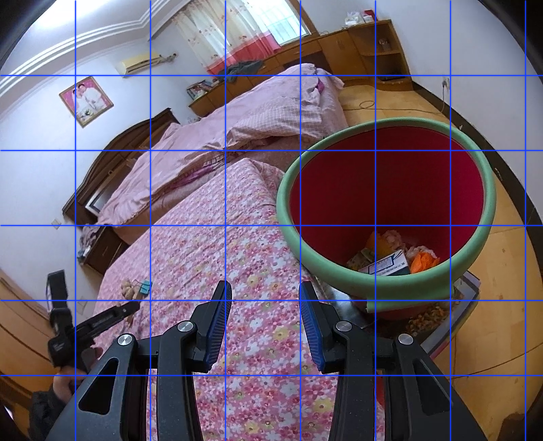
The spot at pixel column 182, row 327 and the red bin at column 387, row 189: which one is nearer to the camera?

Out of the spot at pixel column 182, row 327 and the red bin at column 387, row 189, closest to the camera is the spot at pixel column 182, row 327.

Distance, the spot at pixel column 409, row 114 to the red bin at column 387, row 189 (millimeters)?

The Euclidean distance from the spot at pixel column 409, row 114 to the red bin at column 387, row 189 measures 1523 mm.

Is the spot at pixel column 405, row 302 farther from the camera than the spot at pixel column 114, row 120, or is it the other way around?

When the spot at pixel column 405, row 302 and the spot at pixel column 114, row 120 are compared by camera distance, the farther is the spot at pixel column 114, row 120.

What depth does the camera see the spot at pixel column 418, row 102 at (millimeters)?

The spot at pixel column 418, row 102 has a depth from the camera of 1214 mm.

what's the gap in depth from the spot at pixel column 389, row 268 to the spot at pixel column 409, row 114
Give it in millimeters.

The range offset of the spot at pixel column 409, row 114 beyond the spot at pixel column 389, row 268 is 880 mm.

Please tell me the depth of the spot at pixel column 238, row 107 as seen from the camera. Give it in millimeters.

The picture puts the spot at pixel column 238, row 107 at a depth of 1359 mm.

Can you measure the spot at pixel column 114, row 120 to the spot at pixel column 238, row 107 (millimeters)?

As the crow flies, the spot at pixel column 114, row 120 to the spot at pixel column 238, row 107 is 1791 mm.

